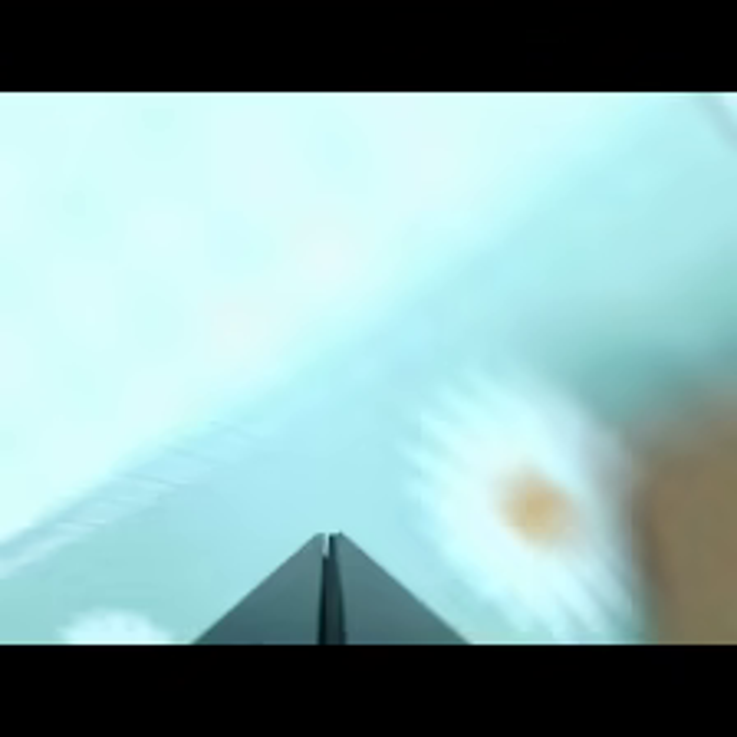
depth from camera for point [41, 472]
Answer in inches. Tell me briefly.
I'd estimate 21.3 inches.
Say how far point [699, 399] is from point [333, 383]. Answer in inches. Tell me briefly.
I'd say 7.9 inches.
depth of point [462, 491]
Answer in inches. Tell me briefly.
It's 17.5 inches away.
Distance of point [541, 297] relative to point [462, 491]? Answer in inches. Tell me briefly.
Roughly 4.8 inches.
Say the depth of point [541, 297]. Answer in inches. Tell me briefly.
The depth is 16.2 inches.
